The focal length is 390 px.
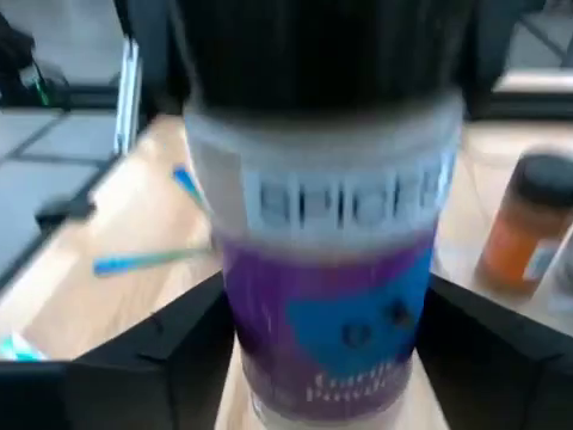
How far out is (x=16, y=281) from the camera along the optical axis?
285 mm

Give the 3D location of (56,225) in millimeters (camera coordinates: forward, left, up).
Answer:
(326, 197, -9)

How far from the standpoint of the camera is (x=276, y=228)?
61mm

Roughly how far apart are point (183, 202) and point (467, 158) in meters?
0.270

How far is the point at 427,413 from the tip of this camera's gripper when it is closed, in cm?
15.3

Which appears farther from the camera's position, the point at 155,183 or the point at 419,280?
the point at 155,183

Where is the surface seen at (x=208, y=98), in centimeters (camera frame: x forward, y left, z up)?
(5.7, 1.1, 1.7)

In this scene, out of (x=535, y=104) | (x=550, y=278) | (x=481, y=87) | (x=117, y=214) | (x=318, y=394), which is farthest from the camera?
(x=535, y=104)

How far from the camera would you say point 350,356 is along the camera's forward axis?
74 mm

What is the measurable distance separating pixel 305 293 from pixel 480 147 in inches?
14.77

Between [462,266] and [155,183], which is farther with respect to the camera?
[155,183]

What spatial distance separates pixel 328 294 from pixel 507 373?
1.28 inches

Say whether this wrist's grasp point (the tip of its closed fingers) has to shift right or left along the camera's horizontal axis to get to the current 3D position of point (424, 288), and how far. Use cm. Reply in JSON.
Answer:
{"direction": "right", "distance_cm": 1.8}

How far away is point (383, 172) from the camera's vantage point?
0.183ft

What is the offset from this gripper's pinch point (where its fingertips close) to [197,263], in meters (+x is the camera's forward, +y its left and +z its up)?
(0.183, 0.077, -0.018)

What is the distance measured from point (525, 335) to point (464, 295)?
0.019 meters

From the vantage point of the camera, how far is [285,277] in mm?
66

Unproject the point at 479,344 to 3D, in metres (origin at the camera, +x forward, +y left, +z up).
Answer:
(0.071, -0.036, -0.024)

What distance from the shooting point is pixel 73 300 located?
27.2 centimetres

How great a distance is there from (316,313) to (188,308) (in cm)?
2.7

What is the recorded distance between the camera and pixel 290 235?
0.061m

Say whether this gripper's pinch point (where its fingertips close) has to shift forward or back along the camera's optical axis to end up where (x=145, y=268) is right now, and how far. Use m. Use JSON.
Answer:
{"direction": "forward", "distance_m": 0.180}

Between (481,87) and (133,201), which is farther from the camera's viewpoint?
(133,201)

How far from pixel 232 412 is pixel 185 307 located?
16.6cm

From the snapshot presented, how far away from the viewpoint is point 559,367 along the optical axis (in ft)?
0.184

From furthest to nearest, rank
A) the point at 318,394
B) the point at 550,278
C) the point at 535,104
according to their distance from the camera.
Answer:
the point at 535,104 → the point at 550,278 → the point at 318,394

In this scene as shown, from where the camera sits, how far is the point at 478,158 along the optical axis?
14.59 inches
